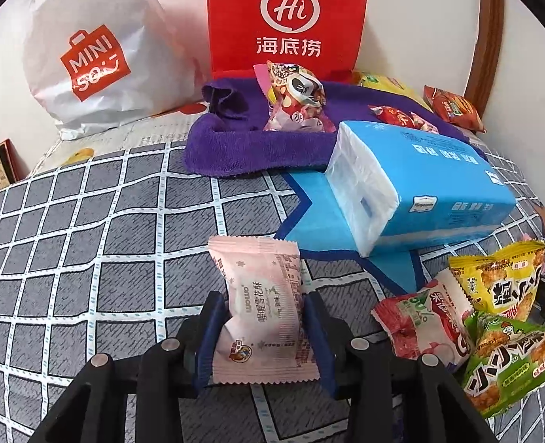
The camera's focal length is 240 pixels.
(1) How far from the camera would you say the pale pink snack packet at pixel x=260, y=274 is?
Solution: 117 mm.
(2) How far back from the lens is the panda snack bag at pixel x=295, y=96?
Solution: 184 mm.
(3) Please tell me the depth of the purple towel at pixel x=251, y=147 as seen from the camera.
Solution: 174 mm.
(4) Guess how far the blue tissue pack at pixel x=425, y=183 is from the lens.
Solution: 116 mm.
